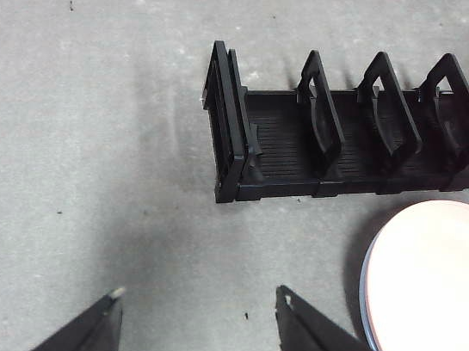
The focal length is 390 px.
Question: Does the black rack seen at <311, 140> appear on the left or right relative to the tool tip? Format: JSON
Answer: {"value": "right"}

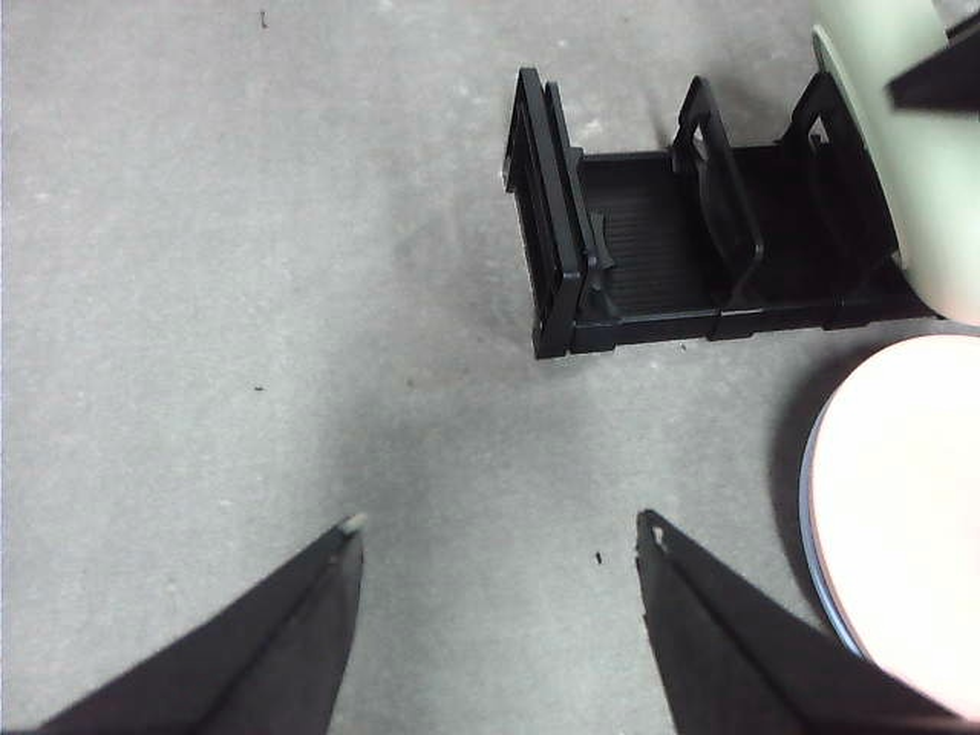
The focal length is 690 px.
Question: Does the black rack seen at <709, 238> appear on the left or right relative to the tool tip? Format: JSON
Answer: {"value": "right"}

